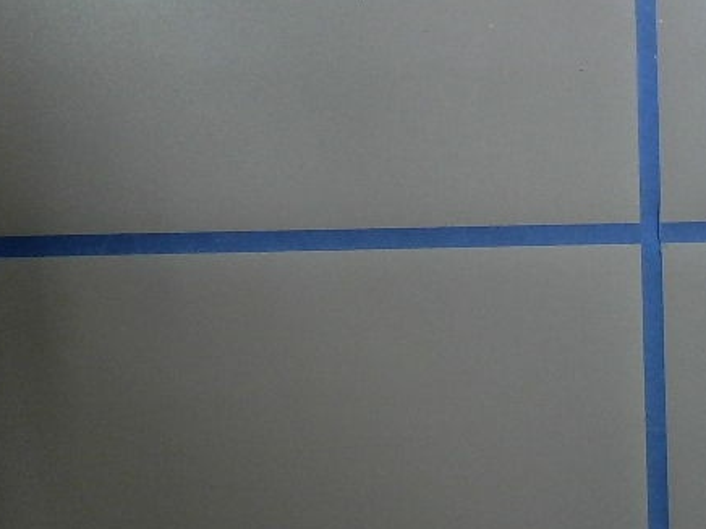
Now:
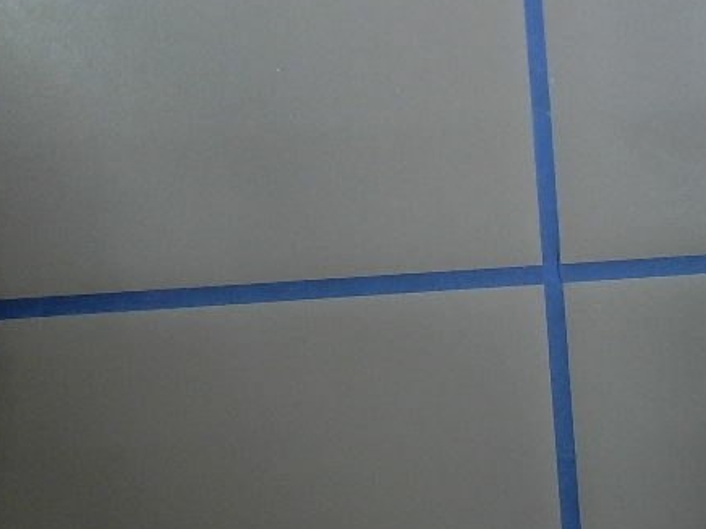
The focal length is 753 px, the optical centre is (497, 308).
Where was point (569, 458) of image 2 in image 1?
[659, 432]
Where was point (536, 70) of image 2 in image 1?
[644, 8]
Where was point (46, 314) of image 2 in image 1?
[109, 252]
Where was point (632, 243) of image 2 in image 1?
out of view
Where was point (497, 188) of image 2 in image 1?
[595, 137]
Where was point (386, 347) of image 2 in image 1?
[468, 303]
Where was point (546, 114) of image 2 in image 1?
[652, 57]
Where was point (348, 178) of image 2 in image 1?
[435, 120]
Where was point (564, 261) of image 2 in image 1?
[664, 219]
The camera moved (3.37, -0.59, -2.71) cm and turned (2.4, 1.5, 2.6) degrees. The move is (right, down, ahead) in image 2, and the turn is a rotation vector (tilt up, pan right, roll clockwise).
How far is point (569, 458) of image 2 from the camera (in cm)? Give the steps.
Match in image 1: (659, 432)
Lens distortion: small
Corrected for the turn = (659, 432) rotated by (-2.4, -1.5, -2.6) degrees = (646, 457)
Parallax in x = 646 − 569 = 77 px
Pixels from centre = 646 − 497 = 149 px
Depth = (focal length × move right − pixels from centre × move ahead) ÷ parallax = (753 × 3.37 − 149 × (-2.71)) ÷ 77 = (2537.61 − (-403.79)) ÷ 77 = 2941.4 ÷ 77 = 38.2 cm
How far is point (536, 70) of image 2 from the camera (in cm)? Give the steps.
Match in image 1: (644, 8)
Lens distortion: small
Corrected for the turn = (644, 8) rotated by (-2.4, -1.5, -2.6) degrees = (609, 39)
Parallax in x = 609 − 536 = 73 px
Pixels from centre = 609 − 497 = 112 px
Depth = (focal length × move right − pixels from centre × move ahead) ÷ parallax = (753 × 3.37 − 112 × (-2.71)) ÷ 73 = (2537.61 − (-303.52)) ÷ 73 = 2841.13 ÷ 73 = 38.9 cm
